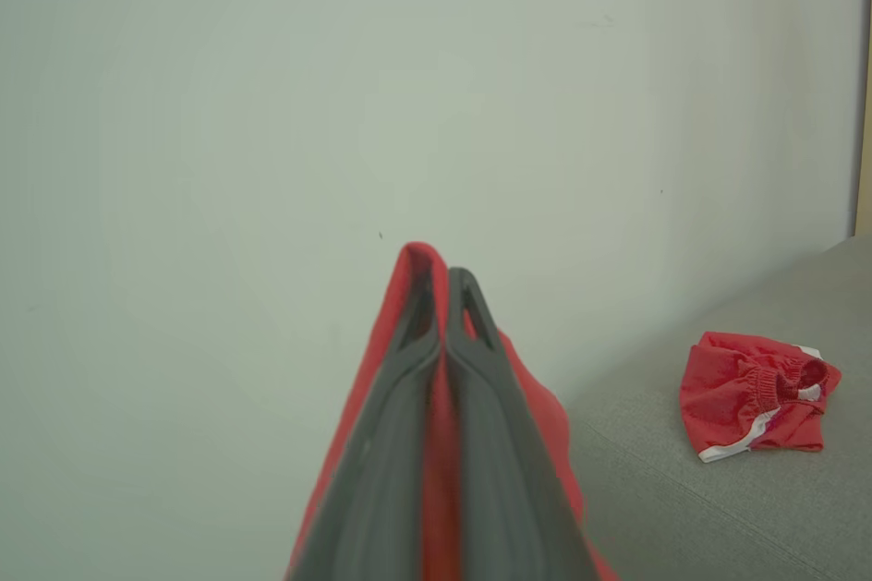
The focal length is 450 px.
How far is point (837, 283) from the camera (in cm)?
74.3
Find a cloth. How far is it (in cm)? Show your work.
Position in the image: (759, 381)
Endpoints: (754, 448), (764, 337)
Apparent size = sqrt((764 - 754)**2 + (448 - 337)**2) = 111 px
True size ~ 12.1 cm
Depth = focal length * true size / apparent size = 450 * 12.1 / 111 = 49.1 cm
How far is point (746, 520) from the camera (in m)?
0.42
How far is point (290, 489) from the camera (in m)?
0.57
